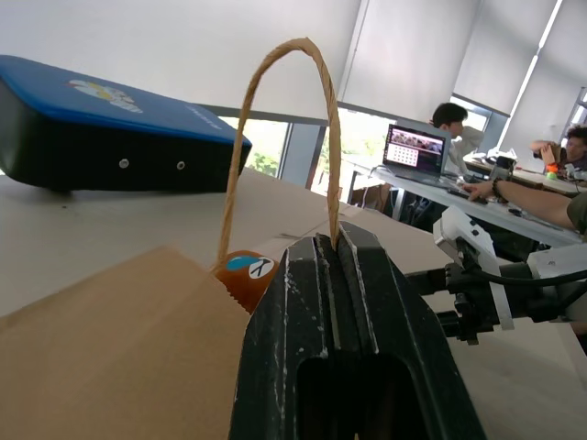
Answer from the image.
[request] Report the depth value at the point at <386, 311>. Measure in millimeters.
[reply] About 62 mm.
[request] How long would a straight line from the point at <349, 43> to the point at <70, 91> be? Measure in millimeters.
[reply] It's about 1274 mm.
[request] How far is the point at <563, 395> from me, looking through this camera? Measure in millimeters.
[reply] Roughly 328 mm from the viewpoint.
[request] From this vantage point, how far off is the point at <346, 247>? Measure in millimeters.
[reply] 79 mm or so.
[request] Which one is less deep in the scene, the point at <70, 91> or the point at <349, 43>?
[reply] The point at <70, 91>, it seems.
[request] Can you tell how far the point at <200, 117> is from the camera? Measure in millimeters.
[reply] Depth: 611 mm.
